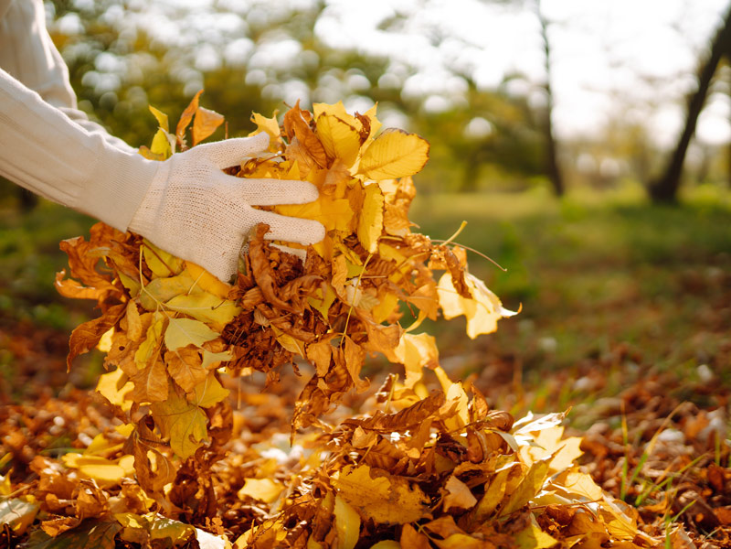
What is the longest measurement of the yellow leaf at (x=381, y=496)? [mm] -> I'd guess 90 mm.
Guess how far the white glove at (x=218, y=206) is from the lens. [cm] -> Maybe 67.2 cm.
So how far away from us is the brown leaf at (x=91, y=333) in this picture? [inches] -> 26.5 in, roughly.
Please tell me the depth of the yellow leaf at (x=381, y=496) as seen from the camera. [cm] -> About 63.3 cm.
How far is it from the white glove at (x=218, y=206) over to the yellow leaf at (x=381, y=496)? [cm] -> Straight line: 30.7 cm.
